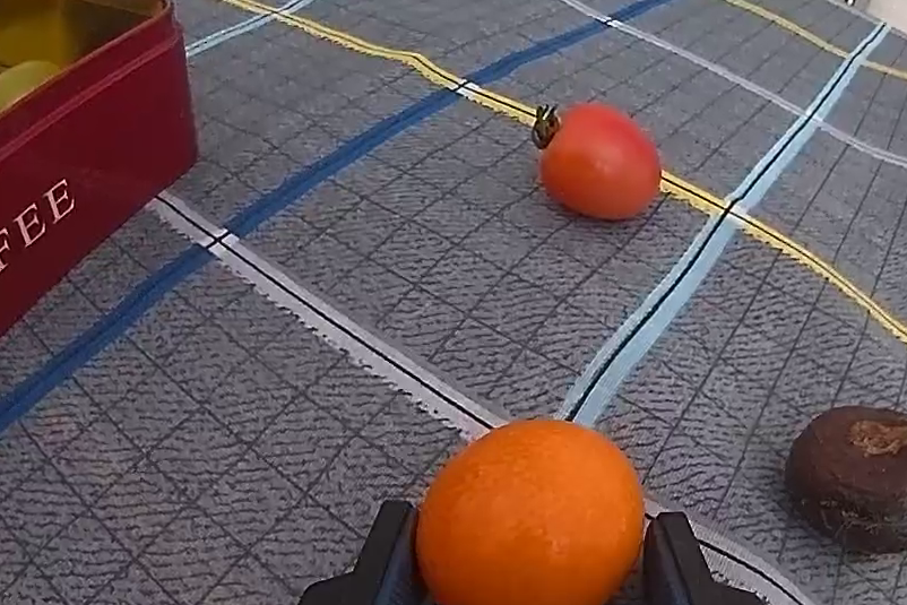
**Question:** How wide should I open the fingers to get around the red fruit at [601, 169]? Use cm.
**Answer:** 3.3 centimetres

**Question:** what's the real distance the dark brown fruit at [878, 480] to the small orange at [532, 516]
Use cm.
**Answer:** 7.3 centimetres

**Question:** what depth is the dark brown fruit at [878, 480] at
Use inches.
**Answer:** 4.9 inches

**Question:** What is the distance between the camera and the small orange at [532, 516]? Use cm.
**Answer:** 10.0 centimetres

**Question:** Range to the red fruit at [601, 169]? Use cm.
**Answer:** 18.2 centimetres

